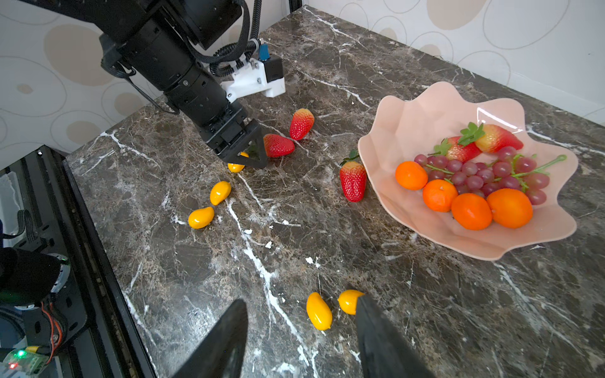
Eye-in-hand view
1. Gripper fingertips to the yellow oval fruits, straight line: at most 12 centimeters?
No.
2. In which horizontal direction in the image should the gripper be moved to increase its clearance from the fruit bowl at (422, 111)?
Left.
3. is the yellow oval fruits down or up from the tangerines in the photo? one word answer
Down.
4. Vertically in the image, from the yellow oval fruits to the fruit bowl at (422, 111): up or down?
Up.
